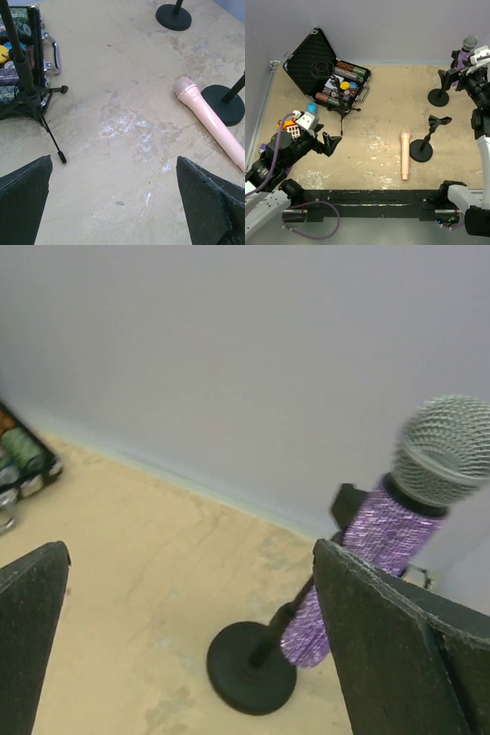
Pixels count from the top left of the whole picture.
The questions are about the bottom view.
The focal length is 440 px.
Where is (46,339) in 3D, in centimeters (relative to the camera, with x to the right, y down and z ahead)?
(-29.6, -22.4, 62.9)

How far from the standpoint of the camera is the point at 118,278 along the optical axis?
1.779 ft

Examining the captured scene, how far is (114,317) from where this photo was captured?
579mm

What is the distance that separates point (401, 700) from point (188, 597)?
51.0 centimetres

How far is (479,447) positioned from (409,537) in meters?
0.06

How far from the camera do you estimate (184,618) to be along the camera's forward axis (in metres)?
0.56

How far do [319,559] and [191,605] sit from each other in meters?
0.46

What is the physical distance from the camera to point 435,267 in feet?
1.51

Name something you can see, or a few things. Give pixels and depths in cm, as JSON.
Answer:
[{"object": "back wall", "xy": [211, 347], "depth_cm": 57.3}]

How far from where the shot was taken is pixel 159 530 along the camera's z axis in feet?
2.10

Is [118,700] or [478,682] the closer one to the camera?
[478,682]

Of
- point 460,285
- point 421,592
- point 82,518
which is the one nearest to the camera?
point 421,592

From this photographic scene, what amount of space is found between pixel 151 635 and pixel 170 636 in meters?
0.02

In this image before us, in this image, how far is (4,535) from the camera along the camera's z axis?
563 millimetres

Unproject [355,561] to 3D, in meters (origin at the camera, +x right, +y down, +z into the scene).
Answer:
(0.029, 0.020, 0.124)

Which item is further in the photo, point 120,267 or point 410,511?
point 120,267

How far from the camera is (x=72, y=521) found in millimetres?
607

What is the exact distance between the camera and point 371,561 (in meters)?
0.28
